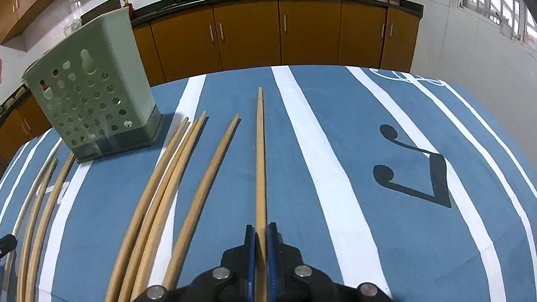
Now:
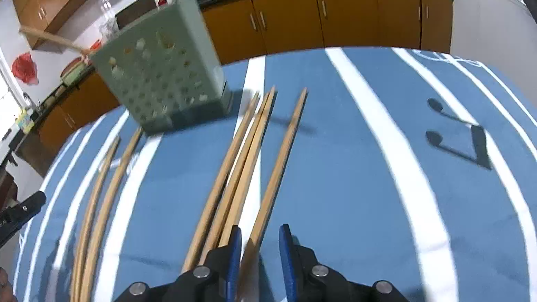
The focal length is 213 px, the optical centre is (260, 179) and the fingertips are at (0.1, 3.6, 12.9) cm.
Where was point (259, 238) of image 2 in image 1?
[172, 285]
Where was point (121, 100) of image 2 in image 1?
[52, 123]
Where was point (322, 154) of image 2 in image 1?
[244, 198]
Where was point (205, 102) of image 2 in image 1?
[130, 130]
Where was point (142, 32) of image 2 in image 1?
[68, 53]
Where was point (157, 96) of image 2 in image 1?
[84, 122]
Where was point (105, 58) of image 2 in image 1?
[36, 78]
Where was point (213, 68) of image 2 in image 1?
[139, 92]
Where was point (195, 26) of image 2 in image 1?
[120, 47]
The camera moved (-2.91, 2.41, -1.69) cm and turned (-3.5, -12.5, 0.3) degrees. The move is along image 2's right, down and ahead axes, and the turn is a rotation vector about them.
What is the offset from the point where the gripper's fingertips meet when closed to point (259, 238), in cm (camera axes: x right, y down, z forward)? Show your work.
Match in image 1: (172, 285)
Lens distortion: too large to triangulate
Estimated depth: about 13.6 cm
Right of the camera = (x - centre x) * depth / focal length = (259 - 260) * 13.6 / 213 = -0.1 cm
Down from the camera = (y - centre y) * depth / focal length = (238 - 179) * 13.6 / 213 = 3.8 cm
From the fingertips = (right, down, depth) - fingertips = (-0.1, 3.8, 13.6) - (0.1, 3.6, 12.9) = (-0.2, 0.2, 0.7) cm
Between the fingers? maybe
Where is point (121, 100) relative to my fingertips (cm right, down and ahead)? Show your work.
Match in image 1: (52, 123)
Lens distortion: significant, but it mostly cancels in the depth
Corrected for the turn = (52, 123) rotated by (3.5, 12.5, -0.3) degrees = (125, 120)
Disparity in y = 120 - 100 = 20 px
Pixels from centre = 120 - 179 = -59 px
Depth = (focal length * move down - pixels from centre * move ahead) / disparity = (213 * 2.41 - (-59) * (-1.69)) / 20 = (513.33 - 99.71) / 20 = 413.62 / 20 = 20.7 cm
Right of the camera: about -17.2 cm
Down from the camera: about -9.7 cm
From the fingertips = (right, down, depth) - fingertips = (-17.2, -9.7, 20.7) - (0.1, 3.6, 12.9) = (-17.3, -13.3, 7.8) cm
Between the fingers? no
